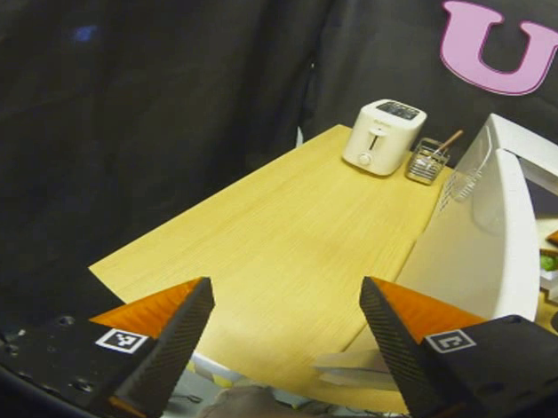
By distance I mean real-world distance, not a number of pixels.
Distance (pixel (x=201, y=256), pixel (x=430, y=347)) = 33.1 centimetres
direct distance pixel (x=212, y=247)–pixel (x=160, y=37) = 38.4 centimetres
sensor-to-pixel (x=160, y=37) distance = 35.1 centimetres
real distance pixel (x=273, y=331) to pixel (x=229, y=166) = 48.7 centimetres
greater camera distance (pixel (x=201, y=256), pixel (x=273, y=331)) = pixel (x=201, y=256)
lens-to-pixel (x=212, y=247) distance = 38.1 centimetres
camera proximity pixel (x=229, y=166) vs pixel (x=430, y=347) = pixel (x=430, y=347)
